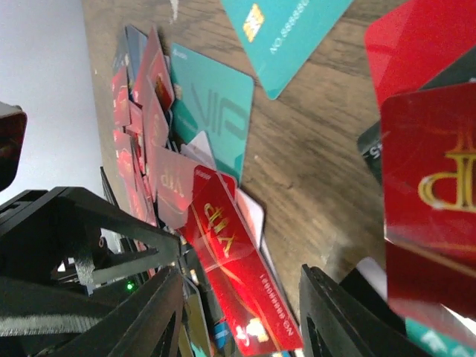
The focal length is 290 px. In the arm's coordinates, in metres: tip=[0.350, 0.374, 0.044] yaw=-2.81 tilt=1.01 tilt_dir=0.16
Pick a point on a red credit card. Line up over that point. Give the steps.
Red credit card: at (263, 327)
Spot straight below the gripper: (301, 259)
Error right in the picture ≈ -0.018 m
Error up in the picture ≈ -0.047 m
Picture right, in the arm's axes = (cos(yaw), sin(yaw)) = (cos(-2.81), sin(-2.81)) = (-0.946, -0.326)
Picture up, in the arm's axes = (-sin(yaw), cos(yaw)) = (0.326, -0.946)
Move = error right × picture right + error up × picture up = -0.018 × (-0.946, -0.326) + (-0.047) × (0.326, -0.946) = (0.002, 0.050) m
New position = tip + move = (0.350, 0.374) + (0.002, 0.050) = (0.352, 0.424) m
Distance to move = √(0.002² + 0.050²) = 0.050 m
Lined up before the move (within 0.02 m)? 0.050 ≥ 0.02, so no
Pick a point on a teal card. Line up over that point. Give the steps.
Teal card: at (280, 33)
Spot straight below the gripper: (301, 259)
Error right in the picture ≈ -0.012 m
Error up in the picture ≈ 0.078 m
Picture right, in the arm's axes = (cos(yaw), sin(yaw)) = (cos(-2.81), sin(-2.81)) = (-0.946, -0.326)
Picture up, in the arm's axes = (-sin(yaw), cos(yaw)) = (0.326, -0.946)
Move = error right × picture right + error up × picture up = -0.012 × (-0.946, -0.326) + 0.078 × (0.326, -0.946) = (0.037, -0.070) m
New position = tip + move = (0.350, 0.374) + (0.037, -0.070) = (0.387, 0.304) m
Distance to move = √(0.037² + (-0.070)²) = 0.079 m
Lined up before the move (within 0.02 m)? 0.079 ≥ 0.02, so no
